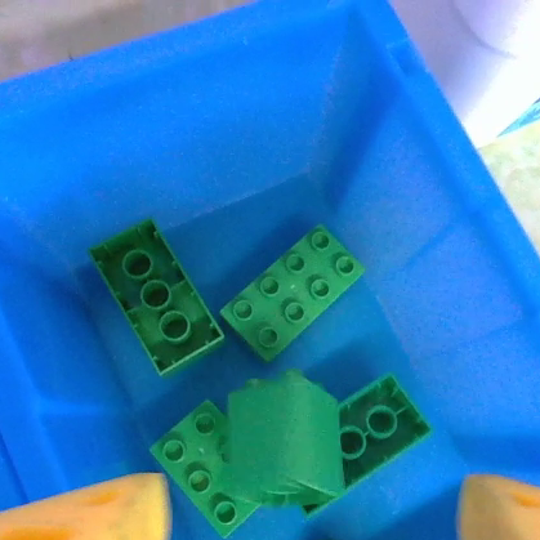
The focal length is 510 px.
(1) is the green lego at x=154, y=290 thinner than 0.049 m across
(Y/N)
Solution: Y.
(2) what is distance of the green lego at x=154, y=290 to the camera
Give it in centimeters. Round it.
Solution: 22 cm.
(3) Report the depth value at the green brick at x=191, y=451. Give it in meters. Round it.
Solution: 0.21 m.
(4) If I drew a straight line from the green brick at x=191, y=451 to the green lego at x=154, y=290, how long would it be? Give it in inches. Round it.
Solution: 3 in.
